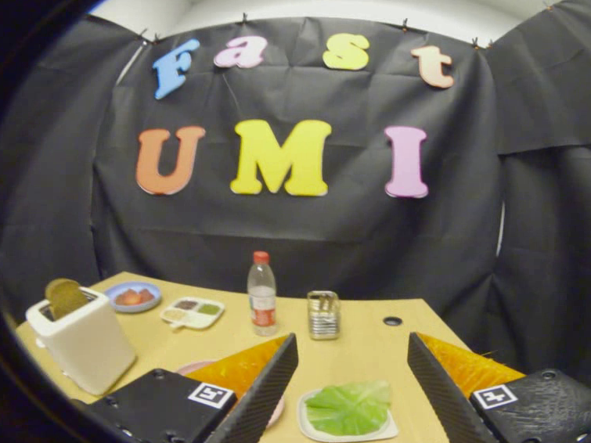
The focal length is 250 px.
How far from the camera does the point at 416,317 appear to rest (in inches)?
24.54

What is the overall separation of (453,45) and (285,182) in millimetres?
1120

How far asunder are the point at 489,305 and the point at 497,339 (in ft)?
0.58

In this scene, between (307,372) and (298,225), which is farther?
(298,225)

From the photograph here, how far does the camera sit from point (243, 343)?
51.0 centimetres

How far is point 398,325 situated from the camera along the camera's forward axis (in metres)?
0.58

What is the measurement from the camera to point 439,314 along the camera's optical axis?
0.84 m

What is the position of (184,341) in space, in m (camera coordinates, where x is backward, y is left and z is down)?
(-0.485, 0.285, 0.311)

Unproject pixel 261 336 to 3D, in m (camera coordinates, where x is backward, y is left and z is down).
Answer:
(-0.550, 0.100, 0.312)

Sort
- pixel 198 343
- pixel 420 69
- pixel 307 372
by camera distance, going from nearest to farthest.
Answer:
pixel 307 372 → pixel 198 343 → pixel 420 69

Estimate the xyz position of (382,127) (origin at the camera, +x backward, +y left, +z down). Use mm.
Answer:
(-845, -306, -411)

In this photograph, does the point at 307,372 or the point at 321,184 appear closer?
the point at 307,372

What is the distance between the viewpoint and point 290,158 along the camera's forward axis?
0.90 meters

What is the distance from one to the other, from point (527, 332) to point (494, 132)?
0.93m

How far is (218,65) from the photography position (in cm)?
87.0

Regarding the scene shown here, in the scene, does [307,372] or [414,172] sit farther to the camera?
[414,172]

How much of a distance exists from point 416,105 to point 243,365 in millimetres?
1052

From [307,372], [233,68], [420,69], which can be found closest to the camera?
[307,372]

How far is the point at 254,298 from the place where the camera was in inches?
21.21

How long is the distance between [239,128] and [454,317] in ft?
4.01

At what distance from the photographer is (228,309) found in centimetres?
69.6

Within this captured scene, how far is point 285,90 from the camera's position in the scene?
0.87m

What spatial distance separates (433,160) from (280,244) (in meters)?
0.67
